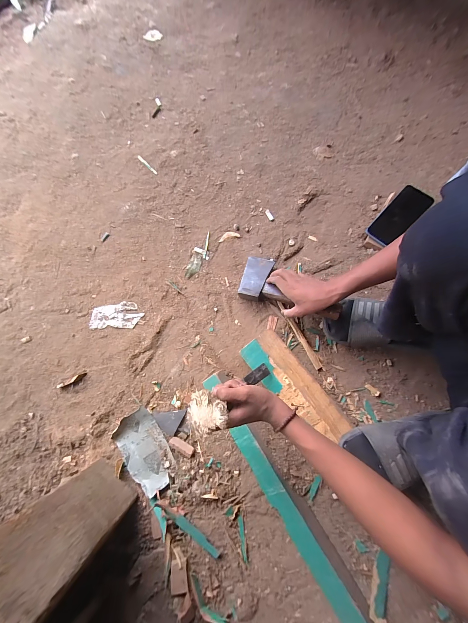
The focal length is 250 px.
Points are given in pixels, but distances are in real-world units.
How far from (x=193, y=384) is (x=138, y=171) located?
1.970 feet

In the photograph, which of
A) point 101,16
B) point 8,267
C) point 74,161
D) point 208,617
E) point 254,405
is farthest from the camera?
point 101,16

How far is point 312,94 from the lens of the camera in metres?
0.72

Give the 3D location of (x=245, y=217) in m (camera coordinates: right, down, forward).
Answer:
(0.030, -0.252, 0.658)

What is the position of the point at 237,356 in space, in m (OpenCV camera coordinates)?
(0.008, 0.107, 0.580)

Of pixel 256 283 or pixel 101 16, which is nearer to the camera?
pixel 256 283

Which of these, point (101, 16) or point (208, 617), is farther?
point (101, 16)

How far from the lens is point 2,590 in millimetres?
257

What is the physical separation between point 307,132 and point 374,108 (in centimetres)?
21.0

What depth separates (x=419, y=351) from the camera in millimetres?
557

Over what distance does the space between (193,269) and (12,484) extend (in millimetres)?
633

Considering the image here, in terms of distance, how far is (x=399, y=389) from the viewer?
1.807ft

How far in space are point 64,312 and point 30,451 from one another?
1.059 ft

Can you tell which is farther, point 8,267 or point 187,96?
point 187,96

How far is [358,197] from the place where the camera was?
0.64m

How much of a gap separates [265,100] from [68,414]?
98.3cm

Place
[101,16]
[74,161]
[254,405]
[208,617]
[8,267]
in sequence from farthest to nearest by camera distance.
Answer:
[101,16] > [74,161] > [8,267] > [208,617] > [254,405]

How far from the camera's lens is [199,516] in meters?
0.50

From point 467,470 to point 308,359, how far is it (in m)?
0.39

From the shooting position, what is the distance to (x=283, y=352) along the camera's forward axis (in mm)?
546

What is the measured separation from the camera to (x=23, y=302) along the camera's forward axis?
0.62 m

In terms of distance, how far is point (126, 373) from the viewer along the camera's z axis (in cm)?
58.2

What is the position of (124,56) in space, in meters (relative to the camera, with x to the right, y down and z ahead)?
(-0.342, -0.796, 0.769)
